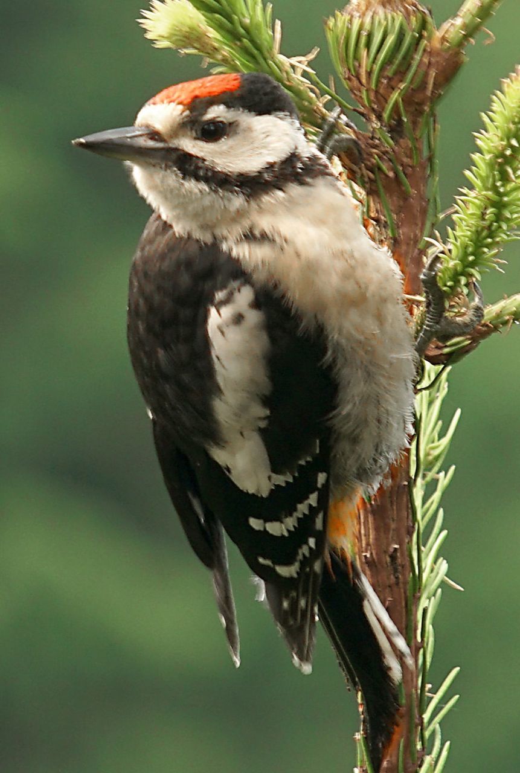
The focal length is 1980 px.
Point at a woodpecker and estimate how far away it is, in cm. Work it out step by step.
Pixel: (269, 360)
Edge pixels: (204, 79), (377, 766)
Span in pixels = sqrt((377 - 204)^2 + (766 - 79)^2) = 708 px
Actual span: about 20.0 cm
Depth = focal length * actual span / span in pixels = 1980 * 20.0 / 708 = 55.9 cm
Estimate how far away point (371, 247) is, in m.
0.548
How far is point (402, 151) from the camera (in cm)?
53.2
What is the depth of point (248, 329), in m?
0.551
